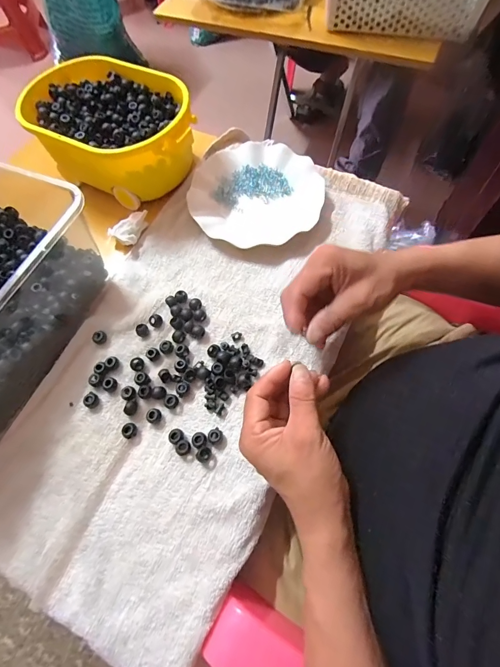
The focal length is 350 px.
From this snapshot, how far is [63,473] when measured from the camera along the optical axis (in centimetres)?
36.7

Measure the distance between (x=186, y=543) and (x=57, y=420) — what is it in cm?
19.2

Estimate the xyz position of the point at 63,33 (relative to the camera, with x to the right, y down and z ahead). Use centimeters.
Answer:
(-70.6, -113.5, 127.2)

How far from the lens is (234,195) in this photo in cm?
49.3

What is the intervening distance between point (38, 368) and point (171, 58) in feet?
6.026

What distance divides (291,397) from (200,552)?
6.76 inches

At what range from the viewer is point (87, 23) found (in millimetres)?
1255

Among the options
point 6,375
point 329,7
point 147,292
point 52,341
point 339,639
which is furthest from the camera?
point 329,7

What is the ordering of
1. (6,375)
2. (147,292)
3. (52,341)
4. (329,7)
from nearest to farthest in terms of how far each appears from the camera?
1. (6,375)
2. (52,341)
3. (147,292)
4. (329,7)

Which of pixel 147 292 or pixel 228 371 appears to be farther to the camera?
pixel 147 292

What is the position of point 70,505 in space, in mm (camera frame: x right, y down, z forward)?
(-179, 171, 354)

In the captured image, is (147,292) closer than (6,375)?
No

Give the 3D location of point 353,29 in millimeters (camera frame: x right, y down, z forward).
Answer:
(199, -585, 648)

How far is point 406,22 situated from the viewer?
2.059 feet

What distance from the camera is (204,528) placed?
1.109ft

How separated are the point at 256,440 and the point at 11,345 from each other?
10.63 inches

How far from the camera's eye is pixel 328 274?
1.004 feet

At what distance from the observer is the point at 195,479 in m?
0.354

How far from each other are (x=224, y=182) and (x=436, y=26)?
53.6 cm

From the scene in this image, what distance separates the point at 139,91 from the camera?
0.482m

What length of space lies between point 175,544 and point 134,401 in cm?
14.5

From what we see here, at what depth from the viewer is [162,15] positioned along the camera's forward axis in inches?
28.54
